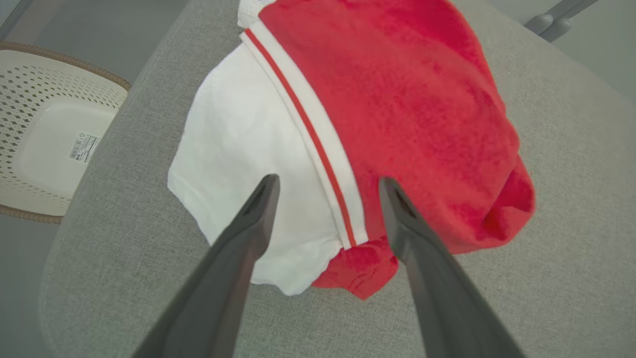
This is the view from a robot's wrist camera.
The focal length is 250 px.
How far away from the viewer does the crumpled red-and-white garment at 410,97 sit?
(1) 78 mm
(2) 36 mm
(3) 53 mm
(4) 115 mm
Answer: 4
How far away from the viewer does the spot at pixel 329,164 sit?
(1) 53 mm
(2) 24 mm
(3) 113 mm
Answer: 3
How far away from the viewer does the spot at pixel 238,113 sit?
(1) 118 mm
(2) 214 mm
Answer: 1
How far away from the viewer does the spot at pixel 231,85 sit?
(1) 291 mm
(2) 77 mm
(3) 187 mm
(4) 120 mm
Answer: 4
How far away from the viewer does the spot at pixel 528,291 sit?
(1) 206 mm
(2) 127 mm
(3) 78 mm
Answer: 1
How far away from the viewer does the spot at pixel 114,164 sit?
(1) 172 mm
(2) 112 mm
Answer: 1
